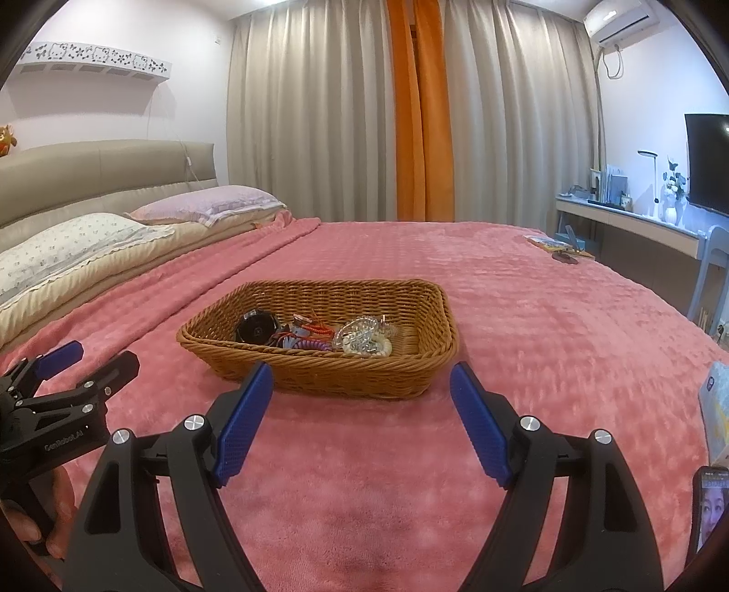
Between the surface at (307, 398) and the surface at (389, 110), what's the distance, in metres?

2.003 metres

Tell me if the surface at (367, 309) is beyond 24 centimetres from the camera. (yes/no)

Yes

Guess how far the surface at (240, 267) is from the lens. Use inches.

26.6 inches

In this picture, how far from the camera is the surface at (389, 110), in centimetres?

166.3 centimetres

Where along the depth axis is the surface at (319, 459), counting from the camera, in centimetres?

18.7 centimetres

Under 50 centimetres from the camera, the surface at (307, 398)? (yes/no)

Yes

